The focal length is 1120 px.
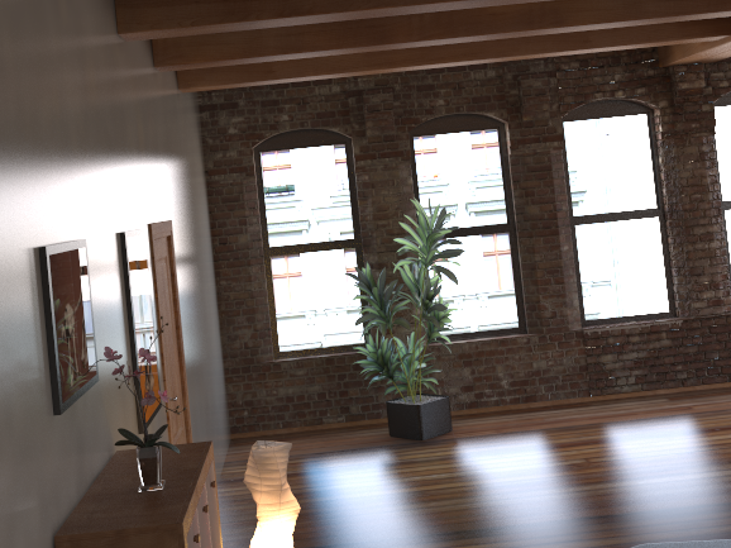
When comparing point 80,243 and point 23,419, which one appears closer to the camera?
point 23,419

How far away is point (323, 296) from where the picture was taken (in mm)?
10865

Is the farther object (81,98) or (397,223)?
(397,223)

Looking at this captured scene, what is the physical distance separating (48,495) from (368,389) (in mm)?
7345

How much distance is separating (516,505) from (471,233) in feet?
12.2

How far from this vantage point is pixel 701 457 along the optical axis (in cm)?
852

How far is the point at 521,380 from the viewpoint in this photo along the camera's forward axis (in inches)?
428

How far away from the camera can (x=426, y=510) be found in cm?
780

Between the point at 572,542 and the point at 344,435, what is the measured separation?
378 centimetres

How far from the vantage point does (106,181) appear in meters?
5.04

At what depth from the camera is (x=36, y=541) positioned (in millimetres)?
3335

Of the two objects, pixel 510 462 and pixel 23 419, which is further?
pixel 510 462

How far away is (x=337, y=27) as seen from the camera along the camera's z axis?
7.21 meters

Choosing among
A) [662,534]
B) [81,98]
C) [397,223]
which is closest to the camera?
[81,98]

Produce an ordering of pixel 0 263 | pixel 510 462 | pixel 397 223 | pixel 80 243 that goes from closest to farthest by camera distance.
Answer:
pixel 0 263
pixel 80 243
pixel 510 462
pixel 397 223

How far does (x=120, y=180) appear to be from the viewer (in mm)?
5436

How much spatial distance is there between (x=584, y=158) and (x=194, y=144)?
3860mm

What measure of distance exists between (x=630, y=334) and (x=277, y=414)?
3435mm

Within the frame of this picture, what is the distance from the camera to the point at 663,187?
1093 cm

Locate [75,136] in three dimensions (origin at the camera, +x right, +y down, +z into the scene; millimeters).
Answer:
(-1155, -545, 4384)

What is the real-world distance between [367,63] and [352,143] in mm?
2047

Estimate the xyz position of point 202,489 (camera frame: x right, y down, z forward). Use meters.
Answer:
(-0.60, 0.79, 4.22)

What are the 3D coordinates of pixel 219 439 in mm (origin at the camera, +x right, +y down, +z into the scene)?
(-1223, 1373, 9512)
